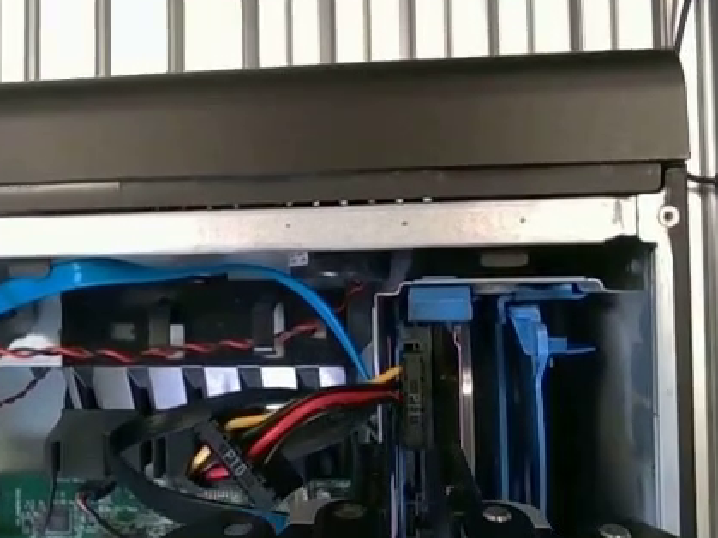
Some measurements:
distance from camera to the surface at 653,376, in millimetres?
164 mm
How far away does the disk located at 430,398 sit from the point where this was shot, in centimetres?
17.7 cm
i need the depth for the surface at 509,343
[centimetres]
20.8 cm
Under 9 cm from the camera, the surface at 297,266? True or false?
False
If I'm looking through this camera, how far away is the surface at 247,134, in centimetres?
16.6 cm
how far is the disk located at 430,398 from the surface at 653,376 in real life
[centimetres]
5.5 cm
